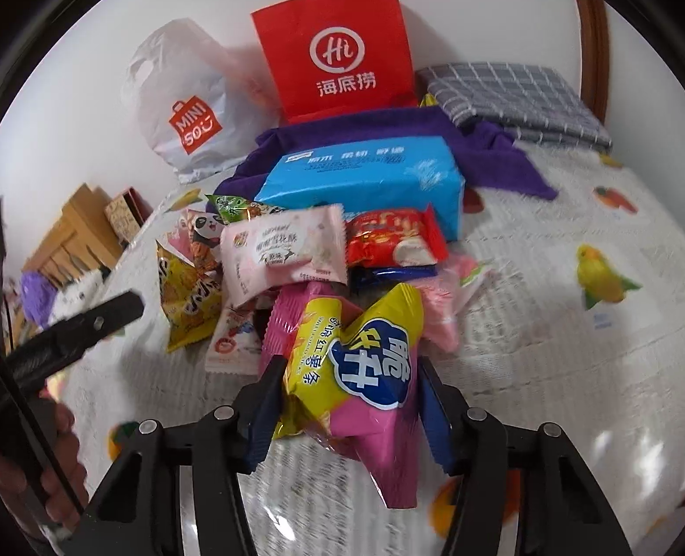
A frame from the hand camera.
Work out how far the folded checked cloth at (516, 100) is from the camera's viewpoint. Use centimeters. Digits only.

31.0

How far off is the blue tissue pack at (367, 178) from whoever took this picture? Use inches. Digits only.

6.9

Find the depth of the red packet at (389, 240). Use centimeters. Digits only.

15.2

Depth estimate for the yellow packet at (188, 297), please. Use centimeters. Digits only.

17.6

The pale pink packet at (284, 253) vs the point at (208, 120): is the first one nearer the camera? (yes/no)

yes

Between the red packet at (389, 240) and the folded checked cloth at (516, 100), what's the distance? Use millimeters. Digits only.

417

